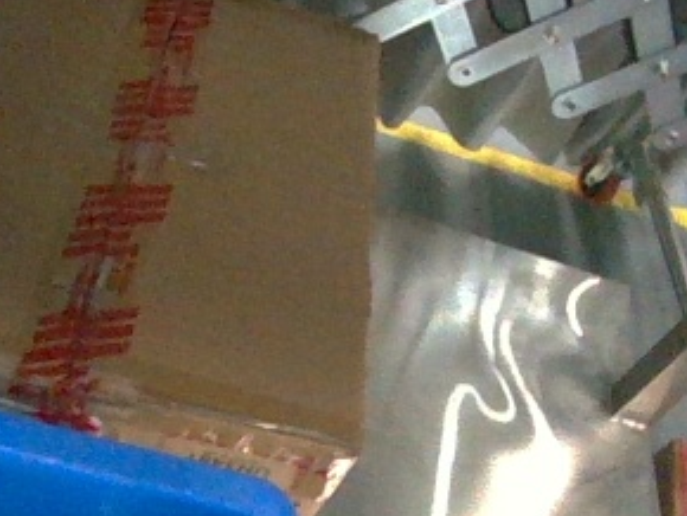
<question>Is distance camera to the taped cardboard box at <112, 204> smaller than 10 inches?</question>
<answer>no</answer>
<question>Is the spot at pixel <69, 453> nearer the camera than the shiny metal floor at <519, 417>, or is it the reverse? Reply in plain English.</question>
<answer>The spot at pixel <69, 453> is closer to the camera.</answer>
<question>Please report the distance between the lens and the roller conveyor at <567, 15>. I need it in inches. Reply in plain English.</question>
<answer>I'd say 36.3 inches.</answer>
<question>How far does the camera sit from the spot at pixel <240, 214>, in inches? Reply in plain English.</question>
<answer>The spot at pixel <240, 214> sits about 27.0 inches away.</answer>
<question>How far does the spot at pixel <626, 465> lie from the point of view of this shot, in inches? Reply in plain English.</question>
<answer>35.9 inches or so.</answer>
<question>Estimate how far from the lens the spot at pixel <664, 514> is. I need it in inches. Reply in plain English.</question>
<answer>Somewhere near 38.4 inches.</answer>
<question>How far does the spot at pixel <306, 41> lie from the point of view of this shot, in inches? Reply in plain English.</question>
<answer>The depth is 33.3 inches.</answer>
